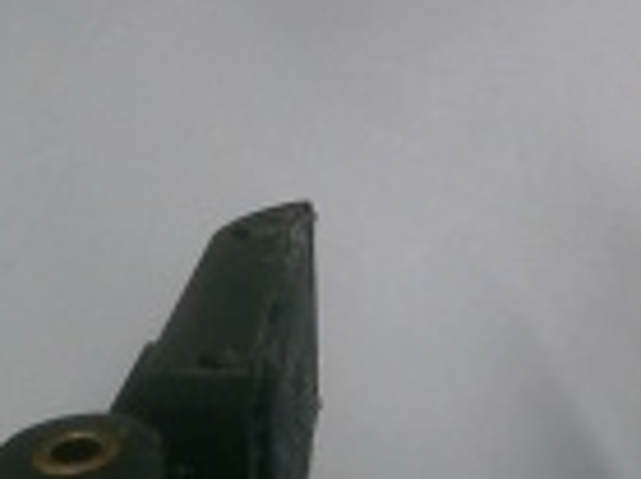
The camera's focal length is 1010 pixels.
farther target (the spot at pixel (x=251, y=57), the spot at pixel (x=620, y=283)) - the spot at pixel (x=251, y=57)
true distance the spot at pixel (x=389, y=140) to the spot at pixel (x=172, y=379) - 11.7 centimeters
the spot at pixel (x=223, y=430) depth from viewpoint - 7.6 centimeters
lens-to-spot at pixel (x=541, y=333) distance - 16.2 centimeters
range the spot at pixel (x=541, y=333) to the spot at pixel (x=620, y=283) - 1.5 centimeters
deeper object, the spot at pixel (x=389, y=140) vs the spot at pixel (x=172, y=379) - the spot at pixel (x=389, y=140)
